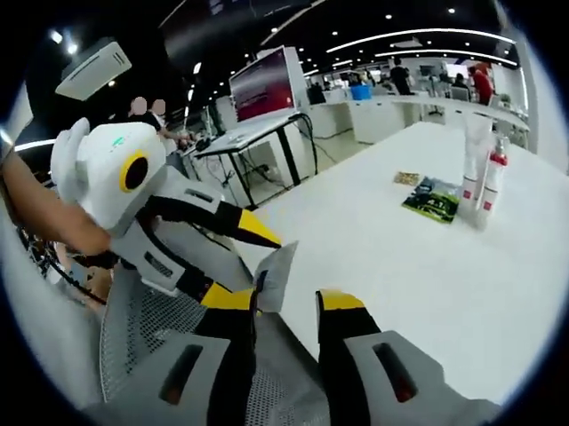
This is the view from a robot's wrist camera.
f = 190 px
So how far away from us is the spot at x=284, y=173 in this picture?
~2082 millimetres
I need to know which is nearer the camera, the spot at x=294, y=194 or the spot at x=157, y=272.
the spot at x=157, y=272
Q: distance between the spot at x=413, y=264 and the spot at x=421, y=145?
~564 millimetres
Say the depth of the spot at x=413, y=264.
~226 millimetres
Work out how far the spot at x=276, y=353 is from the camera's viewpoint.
~181 millimetres
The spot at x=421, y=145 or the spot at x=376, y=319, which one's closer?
the spot at x=376, y=319
